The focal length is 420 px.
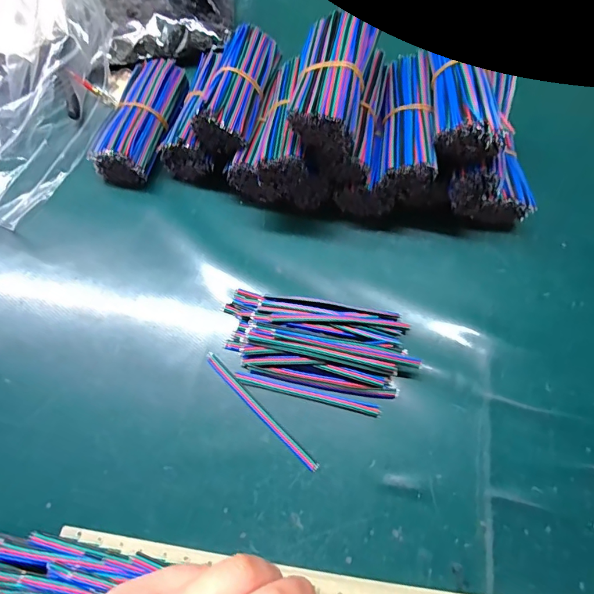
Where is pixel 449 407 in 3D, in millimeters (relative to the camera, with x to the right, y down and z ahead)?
(99, 71, 270)

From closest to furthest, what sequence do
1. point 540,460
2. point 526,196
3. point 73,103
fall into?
1. point 540,460
2. point 526,196
3. point 73,103

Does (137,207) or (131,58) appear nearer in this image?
(137,207)

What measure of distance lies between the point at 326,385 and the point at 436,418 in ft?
0.240

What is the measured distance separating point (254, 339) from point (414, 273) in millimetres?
129

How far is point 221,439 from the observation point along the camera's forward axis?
0.847ft

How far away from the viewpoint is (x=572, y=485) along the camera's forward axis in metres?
0.257

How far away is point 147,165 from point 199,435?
0.201 m

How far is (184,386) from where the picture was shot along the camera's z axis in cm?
26.8

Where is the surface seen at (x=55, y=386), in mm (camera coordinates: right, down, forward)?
(-156, 58, 270)

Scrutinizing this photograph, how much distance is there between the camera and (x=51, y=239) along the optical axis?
314mm

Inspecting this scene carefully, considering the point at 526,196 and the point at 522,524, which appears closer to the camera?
the point at 522,524

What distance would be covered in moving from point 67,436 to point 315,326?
169 mm

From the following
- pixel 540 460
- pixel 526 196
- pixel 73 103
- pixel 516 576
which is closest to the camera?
pixel 516 576

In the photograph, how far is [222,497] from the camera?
0.808 feet

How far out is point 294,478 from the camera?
252 millimetres

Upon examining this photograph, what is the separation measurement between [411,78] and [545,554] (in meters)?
0.316

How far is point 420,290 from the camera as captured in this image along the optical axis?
303 millimetres

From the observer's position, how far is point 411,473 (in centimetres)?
25.6

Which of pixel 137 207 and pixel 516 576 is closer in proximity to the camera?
pixel 516 576

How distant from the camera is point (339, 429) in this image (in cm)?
26.4

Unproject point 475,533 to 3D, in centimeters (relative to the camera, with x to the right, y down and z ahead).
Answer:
(10.4, 13.8, 24.4)

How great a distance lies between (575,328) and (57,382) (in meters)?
0.355
